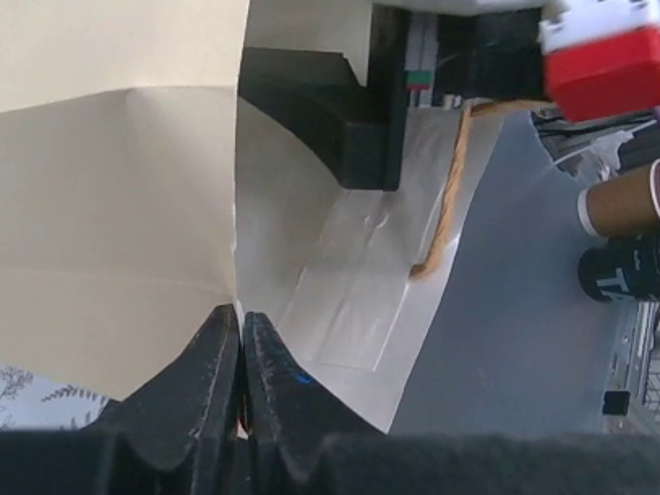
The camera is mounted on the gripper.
Identify whichever of the point at (x=636, y=429) and the point at (x=360, y=114) lies farther from the camera.
[a] the point at (x=360, y=114)
[b] the point at (x=636, y=429)
Answer: [b]
Identify whichever of the point at (x=540, y=307) and the point at (x=120, y=39) lies farther from the camera.
[a] the point at (x=120, y=39)
[b] the point at (x=540, y=307)
Answer: [b]
Identify whichever of the point at (x=466, y=219) and the point at (x=286, y=122) lies farther from the camera.
[a] the point at (x=286, y=122)
[b] the point at (x=466, y=219)
Answer: [b]
What depth would a depth sensor at the camera report for the point at (x=542, y=257)?
[a] 1584 mm
[b] 746 mm
Answer: [b]
